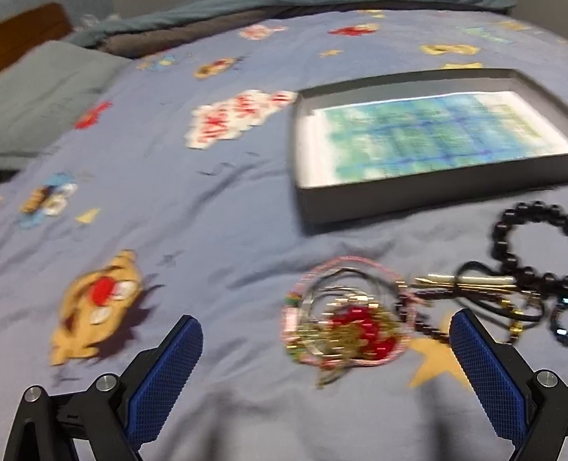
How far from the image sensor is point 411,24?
0.642m

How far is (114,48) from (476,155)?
4.121ft

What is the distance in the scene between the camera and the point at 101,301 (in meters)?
0.211

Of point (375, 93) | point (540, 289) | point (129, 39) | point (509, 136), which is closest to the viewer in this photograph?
point (540, 289)

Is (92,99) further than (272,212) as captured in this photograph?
Yes

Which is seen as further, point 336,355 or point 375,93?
point 375,93

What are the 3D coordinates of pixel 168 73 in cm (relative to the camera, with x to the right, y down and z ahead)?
(-29.7, -38.4, 65.3)

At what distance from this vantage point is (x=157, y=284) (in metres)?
0.213

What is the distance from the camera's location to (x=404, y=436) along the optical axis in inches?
4.57

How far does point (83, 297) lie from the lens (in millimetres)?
217

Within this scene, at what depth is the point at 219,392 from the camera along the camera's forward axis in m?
0.151

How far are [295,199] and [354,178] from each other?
2.03 inches

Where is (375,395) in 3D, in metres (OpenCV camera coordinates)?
(0.044, 0.085, 0.135)

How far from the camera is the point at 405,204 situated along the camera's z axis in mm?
206

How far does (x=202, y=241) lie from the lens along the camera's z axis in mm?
237

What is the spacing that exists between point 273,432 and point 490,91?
42.7cm

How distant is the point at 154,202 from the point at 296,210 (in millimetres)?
145
